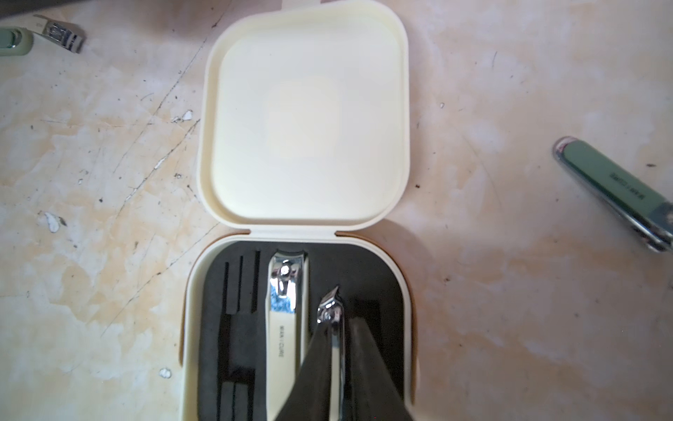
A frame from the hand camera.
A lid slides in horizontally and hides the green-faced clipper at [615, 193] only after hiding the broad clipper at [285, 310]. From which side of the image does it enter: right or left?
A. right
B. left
B
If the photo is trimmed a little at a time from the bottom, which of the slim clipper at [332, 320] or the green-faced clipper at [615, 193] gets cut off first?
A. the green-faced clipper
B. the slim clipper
B
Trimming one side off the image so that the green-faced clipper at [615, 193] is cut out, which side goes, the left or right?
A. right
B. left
A
